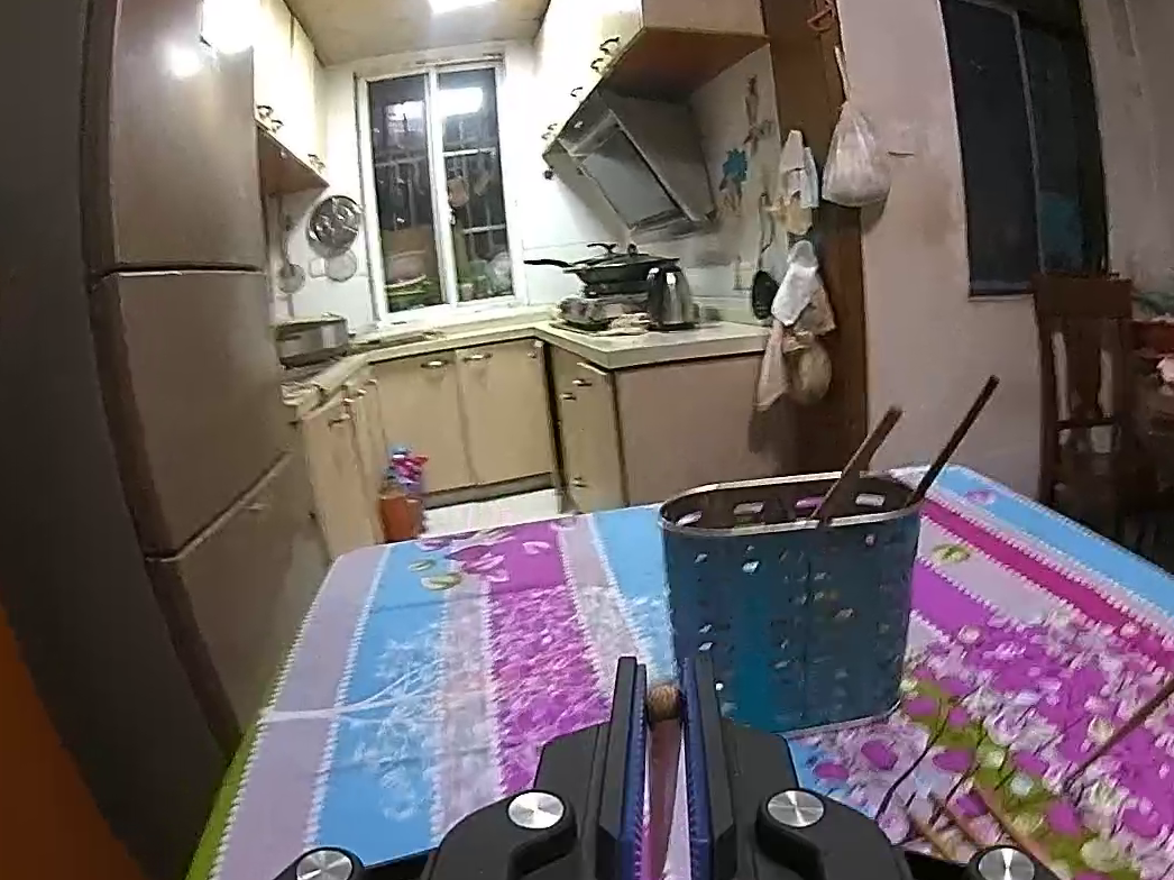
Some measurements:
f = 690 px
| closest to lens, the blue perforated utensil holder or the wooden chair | blue perforated utensil holder |
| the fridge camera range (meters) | 0.748 |
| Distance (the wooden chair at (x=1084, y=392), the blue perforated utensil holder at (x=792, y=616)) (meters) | 1.955 |
